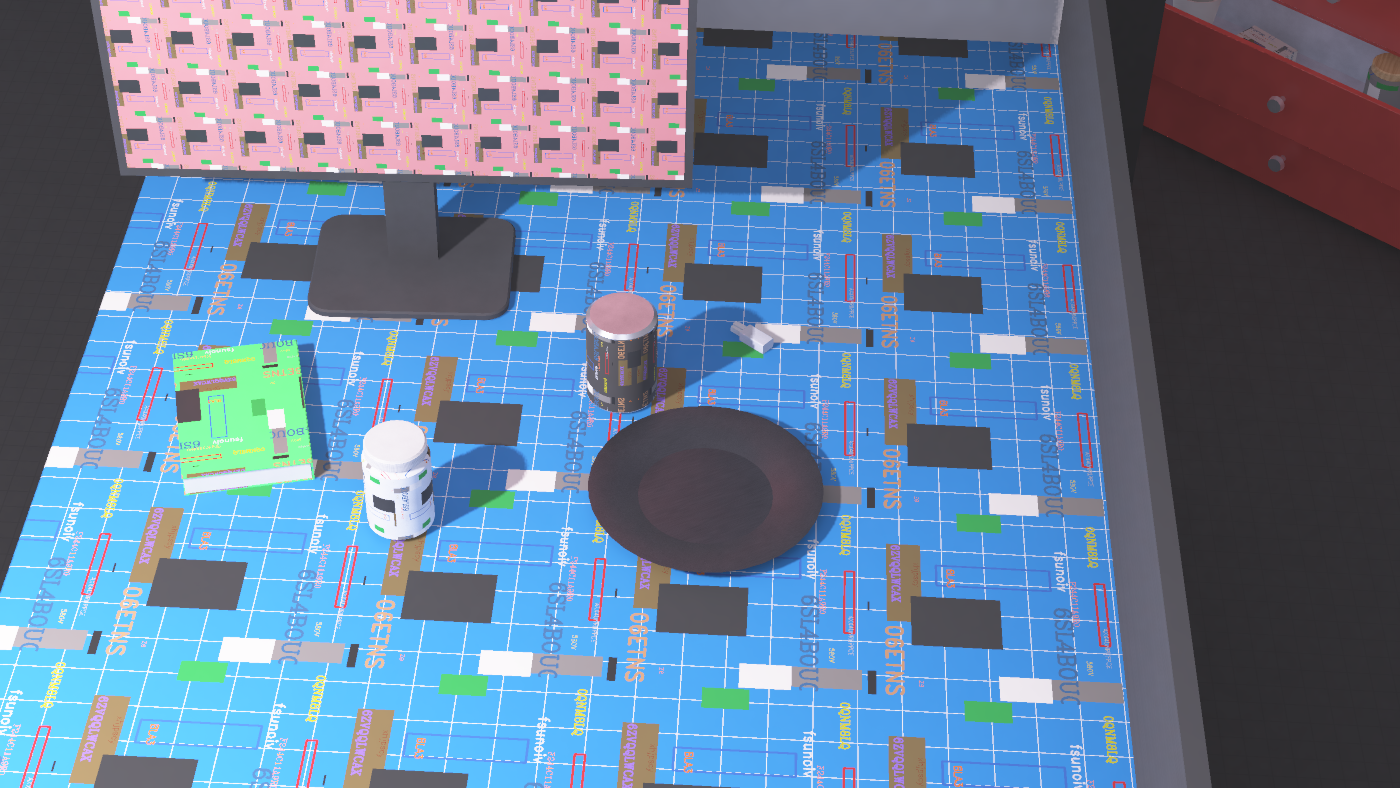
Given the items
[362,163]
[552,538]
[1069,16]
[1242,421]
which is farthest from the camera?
[1242,421]

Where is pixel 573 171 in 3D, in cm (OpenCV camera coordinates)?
(-13.6, -23.9, 261.6)

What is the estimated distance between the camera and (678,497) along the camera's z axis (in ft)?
8.064

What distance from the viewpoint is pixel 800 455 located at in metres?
2.491

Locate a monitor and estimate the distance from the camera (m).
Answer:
(405, 119), 2.571 m

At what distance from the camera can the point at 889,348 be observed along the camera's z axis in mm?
2638

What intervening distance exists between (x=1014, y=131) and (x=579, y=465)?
77.1 centimetres

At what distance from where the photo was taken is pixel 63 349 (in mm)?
3722

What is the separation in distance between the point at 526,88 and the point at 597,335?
0.276 meters

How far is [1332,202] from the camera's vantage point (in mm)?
3999

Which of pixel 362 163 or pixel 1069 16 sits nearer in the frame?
pixel 362 163

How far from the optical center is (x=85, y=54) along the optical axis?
429.1 centimetres

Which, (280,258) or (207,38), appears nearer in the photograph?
(207,38)

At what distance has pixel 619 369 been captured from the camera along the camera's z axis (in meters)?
2.505

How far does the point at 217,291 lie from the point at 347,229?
16.6 cm

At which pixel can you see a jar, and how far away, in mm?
[398, 480], 2347 mm

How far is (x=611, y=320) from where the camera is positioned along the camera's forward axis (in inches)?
98.16

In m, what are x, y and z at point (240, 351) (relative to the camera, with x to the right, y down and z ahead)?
(-0.485, -0.045, 2.573)

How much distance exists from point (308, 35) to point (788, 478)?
669 millimetres
